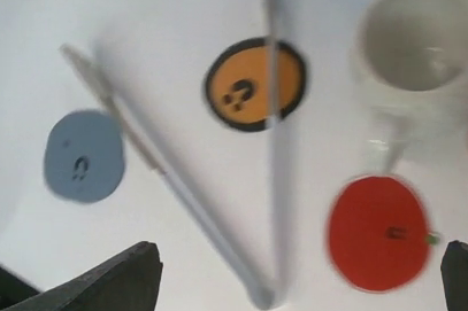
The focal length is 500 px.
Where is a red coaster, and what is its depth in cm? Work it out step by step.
Location: (378, 232)
Edge pixels: (358, 179), (394, 287)
Size in the image = sqrt((394 - 358)^2 + (287 - 179)^2) = 114 px
Actual size ≈ 8.5 cm
Distance = focal length * actual size / size in the image = 500 * 8.5 / 114 = 37.3 cm
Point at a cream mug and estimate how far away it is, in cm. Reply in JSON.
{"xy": [422, 56], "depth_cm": 34.2}
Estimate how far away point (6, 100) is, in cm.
47.5
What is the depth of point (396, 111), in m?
0.31
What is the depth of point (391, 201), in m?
0.37
